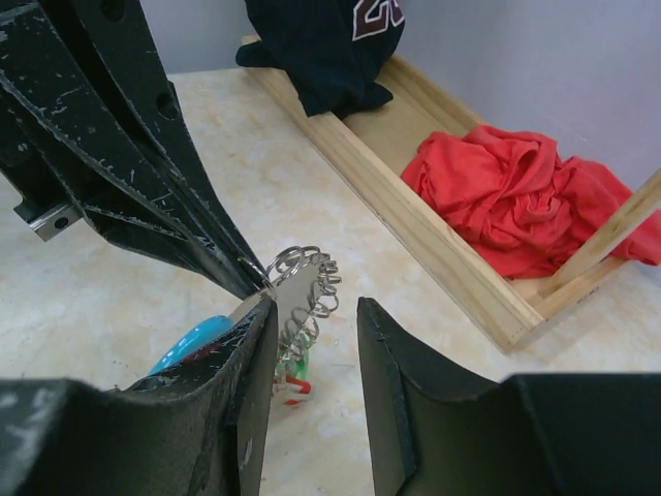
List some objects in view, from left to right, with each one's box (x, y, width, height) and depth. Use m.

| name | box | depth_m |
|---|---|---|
| black shirt | [237, 0, 168, 118] | 0.481 |
| wooden box | [248, 57, 413, 295] | 0.468 |
| red cloth | [402, 126, 259, 152] | 0.428 |

